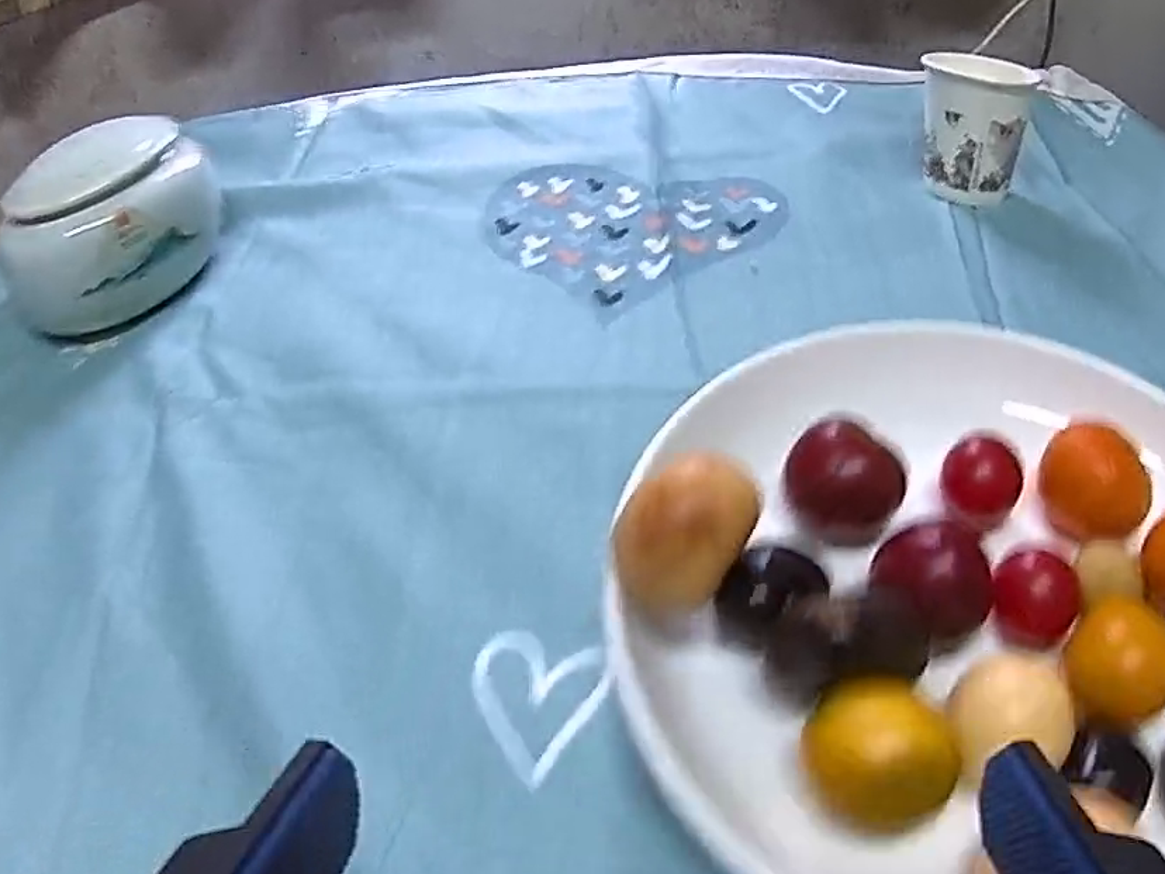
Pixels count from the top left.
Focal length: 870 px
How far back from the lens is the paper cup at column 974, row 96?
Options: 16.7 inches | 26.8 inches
16.7 inches
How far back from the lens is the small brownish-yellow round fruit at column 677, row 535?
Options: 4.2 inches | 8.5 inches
8.5 inches
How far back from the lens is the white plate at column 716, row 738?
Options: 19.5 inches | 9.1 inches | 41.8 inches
9.1 inches
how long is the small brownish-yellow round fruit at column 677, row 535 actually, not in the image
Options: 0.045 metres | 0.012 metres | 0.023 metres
0.045 metres
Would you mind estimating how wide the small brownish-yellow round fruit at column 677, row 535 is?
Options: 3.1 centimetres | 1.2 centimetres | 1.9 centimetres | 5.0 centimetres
3.1 centimetres
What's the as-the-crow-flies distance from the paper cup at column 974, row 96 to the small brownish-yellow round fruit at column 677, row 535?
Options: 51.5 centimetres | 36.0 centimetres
36.0 centimetres
